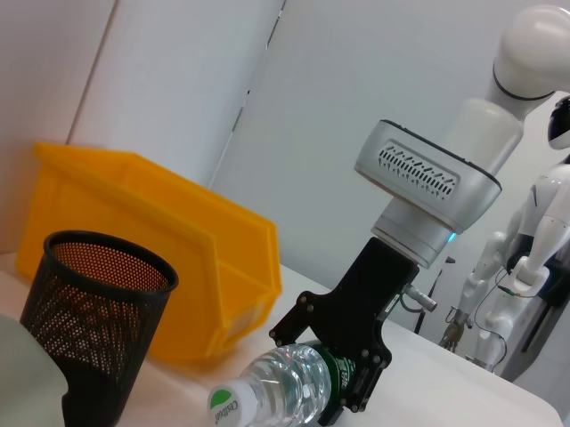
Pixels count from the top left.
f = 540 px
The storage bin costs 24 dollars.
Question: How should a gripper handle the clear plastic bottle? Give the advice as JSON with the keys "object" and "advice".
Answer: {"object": "clear plastic bottle", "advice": "Grip it gently but firmly around the body so the thin plastic is not crushed."}

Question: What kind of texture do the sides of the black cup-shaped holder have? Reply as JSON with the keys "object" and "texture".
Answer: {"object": "black cup-shaped holder", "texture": "mesh"}

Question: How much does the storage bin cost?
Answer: The storage bin costs 24 dollars.

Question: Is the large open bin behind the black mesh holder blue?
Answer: No, the large open bin is yellow-orange.

Question: Quick one: how much further out is the surface at 132,140 than the surface at 121,45 in millimetres?
Answer: 94

